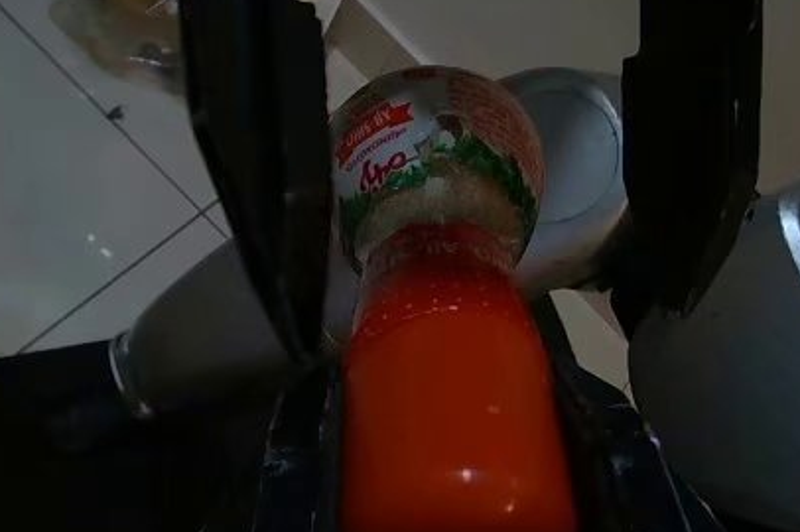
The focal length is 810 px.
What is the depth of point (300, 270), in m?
0.119
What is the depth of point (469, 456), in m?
0.081
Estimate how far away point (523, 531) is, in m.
0.080
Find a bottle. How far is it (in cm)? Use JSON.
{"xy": [458, 509], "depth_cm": 7.9}
